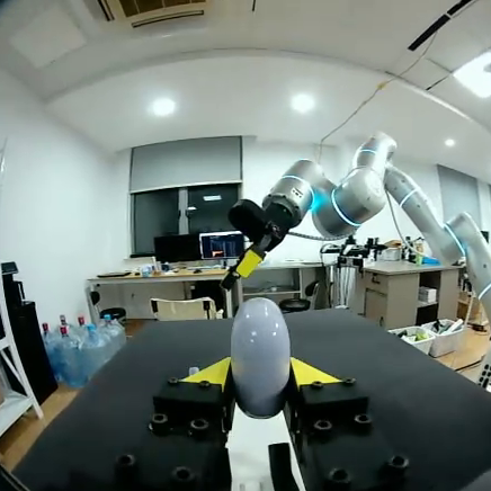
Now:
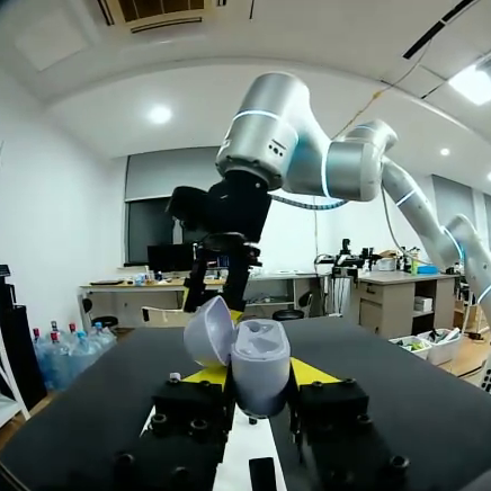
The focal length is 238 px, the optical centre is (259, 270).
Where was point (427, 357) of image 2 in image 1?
[430, 348]
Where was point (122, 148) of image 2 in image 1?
[125, 140]
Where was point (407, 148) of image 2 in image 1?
[412, 138]
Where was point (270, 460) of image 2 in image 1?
[286, 445]
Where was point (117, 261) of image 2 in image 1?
[124, 253]
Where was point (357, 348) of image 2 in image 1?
[362, 341]
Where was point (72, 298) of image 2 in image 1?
[80, 292]
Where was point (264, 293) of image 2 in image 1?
[270, 282]
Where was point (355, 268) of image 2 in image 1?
[360, 258]
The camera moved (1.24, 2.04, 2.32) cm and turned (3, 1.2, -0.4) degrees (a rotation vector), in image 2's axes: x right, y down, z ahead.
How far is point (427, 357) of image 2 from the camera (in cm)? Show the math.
Same point in image 1: (430, 348)
Lens distortion: too large to triangulate
Estimated depth: about 130.2 cm
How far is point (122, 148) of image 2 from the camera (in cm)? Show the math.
Same point in image 1: (125, 140)
Lens distortion: too large to triangulate
Estimated depth: about 238.1 cm
